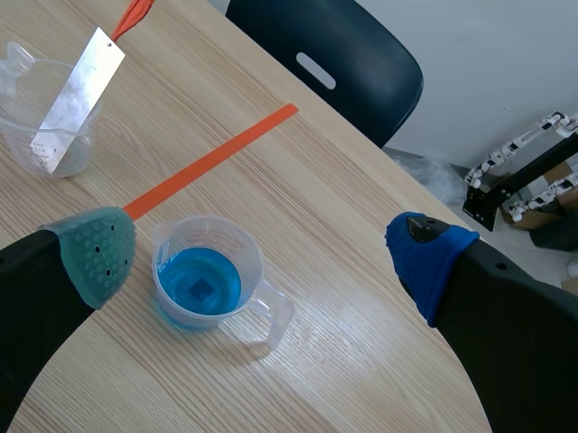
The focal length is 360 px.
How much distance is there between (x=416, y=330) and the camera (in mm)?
452

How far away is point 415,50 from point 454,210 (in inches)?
33.89

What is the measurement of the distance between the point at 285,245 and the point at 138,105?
0.265 metres

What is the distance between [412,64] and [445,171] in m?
1.328

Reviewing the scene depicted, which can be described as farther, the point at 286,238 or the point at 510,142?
the point at 510,142

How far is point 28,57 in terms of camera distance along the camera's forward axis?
332 millimetres

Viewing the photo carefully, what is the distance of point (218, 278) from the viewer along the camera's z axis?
0.369 m

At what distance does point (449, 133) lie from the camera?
1657 mm

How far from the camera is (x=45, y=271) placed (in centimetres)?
8.2

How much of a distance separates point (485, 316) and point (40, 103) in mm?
487

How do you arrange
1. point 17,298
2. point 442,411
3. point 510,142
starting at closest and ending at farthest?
1. point 17,298
2. point 442,411
3. point 510,142

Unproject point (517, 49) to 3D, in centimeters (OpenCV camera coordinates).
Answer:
(82.0, -61.2, 128.5)

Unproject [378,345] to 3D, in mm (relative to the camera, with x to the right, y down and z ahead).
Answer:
(101, 157, 420)

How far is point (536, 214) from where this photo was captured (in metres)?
1.906

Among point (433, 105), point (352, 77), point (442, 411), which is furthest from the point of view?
point (433, 105)

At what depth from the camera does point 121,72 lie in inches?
18.71

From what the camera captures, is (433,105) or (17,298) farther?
(433,105)

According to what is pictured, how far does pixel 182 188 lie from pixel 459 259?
380 millimetres

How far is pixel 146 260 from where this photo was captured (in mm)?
364

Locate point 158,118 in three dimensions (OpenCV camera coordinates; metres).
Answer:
(-0.178, -0.126, 0.460)

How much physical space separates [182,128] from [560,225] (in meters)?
2.192

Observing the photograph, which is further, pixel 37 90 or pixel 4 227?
pixel 37 90

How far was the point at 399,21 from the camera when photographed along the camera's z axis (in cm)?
118.3
